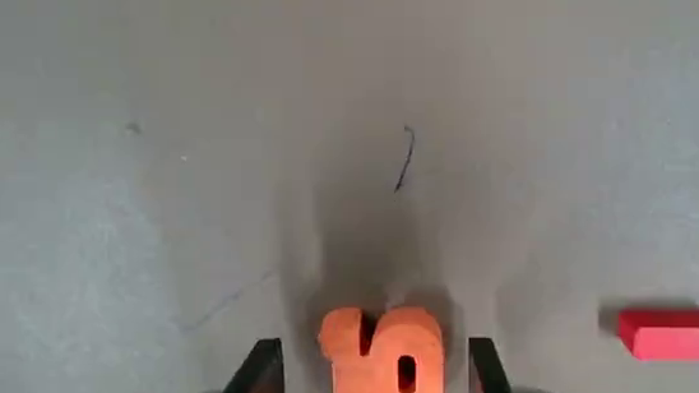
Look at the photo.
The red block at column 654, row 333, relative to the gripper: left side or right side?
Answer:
For the red block at column 654, row 333, it's right.
